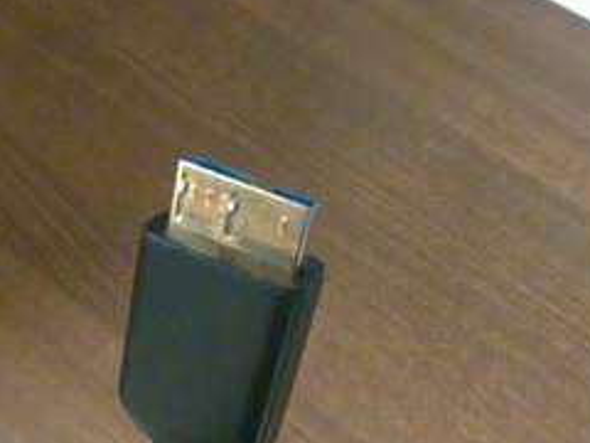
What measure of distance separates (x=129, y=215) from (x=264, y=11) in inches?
8.27

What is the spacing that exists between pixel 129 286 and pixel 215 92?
173 millimetres

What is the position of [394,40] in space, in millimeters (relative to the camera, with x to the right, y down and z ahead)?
(77, -145, 660)

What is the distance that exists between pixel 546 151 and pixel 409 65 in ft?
0.41

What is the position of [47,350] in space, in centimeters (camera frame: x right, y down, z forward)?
(-17.5, 9.1, 54.7)

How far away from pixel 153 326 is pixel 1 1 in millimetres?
657

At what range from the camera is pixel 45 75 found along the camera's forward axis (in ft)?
2.08

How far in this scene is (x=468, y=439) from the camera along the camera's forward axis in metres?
0.54

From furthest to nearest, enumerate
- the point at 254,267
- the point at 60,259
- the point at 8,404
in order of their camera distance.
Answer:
1. the point at 60,259
2. the point at 8,404
3. the point at 254,267

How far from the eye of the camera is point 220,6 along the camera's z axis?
0.67 meters

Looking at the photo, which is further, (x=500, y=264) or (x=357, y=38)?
(x=357, y=38)

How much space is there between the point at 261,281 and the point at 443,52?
60.7 cm

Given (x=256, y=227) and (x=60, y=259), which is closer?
(x=256, y=227)

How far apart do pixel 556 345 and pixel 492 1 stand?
28.7cm

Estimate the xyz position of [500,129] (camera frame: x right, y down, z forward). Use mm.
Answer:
(153, -70, 632)

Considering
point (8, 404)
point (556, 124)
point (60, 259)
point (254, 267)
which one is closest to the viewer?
point (254, 267)

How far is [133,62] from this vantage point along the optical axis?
0.64 metres

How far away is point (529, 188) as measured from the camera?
0.61m

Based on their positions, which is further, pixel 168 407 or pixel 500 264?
pixel 500 264

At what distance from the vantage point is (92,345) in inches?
21.66

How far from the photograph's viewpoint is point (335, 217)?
23.52 inches

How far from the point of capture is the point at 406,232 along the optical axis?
0.59 metres

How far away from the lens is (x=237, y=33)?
25.87 inches
